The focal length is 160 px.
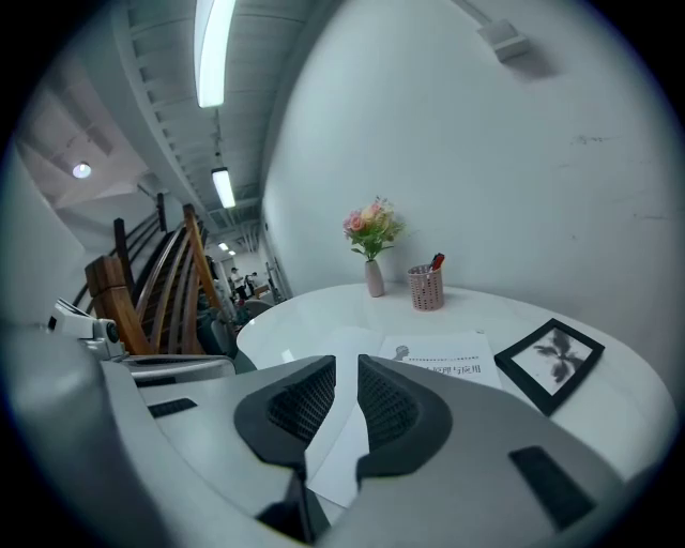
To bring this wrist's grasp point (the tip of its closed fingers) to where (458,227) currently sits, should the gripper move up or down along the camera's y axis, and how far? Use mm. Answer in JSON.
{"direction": "up", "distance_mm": 188}

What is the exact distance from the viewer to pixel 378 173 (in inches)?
20.91

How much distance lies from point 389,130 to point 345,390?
0.706 metres

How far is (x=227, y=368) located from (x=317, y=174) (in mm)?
1027

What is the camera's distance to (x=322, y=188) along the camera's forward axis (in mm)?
875

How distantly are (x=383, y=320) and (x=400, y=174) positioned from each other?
0.454 m

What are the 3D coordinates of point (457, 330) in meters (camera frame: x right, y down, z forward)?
(0.218, 0.102, 0.271)

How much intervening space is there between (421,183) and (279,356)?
0.613 m

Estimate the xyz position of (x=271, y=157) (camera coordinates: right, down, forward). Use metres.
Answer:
(-0.860, -1.395, 1.548)

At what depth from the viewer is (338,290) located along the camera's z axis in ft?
2.583

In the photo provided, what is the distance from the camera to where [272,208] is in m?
2.122

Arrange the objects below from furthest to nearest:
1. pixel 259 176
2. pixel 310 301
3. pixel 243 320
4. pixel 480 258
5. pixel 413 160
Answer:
pixel 243 320 > pixel 259 176 > pixel 310 301 > pixel 413 160 > pixel 480 258

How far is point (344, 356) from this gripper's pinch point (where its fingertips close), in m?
0.224

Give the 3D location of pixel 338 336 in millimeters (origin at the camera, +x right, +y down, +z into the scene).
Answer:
(-16, 146, 387)

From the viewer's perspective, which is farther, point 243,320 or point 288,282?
point 243,320

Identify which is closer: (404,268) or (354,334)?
(354,334)

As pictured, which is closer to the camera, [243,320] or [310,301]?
[310,301]

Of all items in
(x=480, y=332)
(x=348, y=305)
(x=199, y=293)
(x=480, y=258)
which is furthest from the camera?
(x=199, y=293)

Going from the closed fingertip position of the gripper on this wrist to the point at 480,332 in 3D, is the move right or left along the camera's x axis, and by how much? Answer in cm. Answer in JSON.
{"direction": "right", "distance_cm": 22.7}

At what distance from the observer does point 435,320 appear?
1.078 feet

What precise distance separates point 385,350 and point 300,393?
9.36 inches

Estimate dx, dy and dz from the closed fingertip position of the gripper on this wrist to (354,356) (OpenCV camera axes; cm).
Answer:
(2.5, 10.0, 18.9)

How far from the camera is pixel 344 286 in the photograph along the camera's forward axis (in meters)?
0.843

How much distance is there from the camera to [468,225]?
0.353 metres

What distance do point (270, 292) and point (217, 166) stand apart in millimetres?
2909

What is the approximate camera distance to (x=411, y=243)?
52.7 cm

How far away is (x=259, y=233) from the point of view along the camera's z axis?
3689 mm
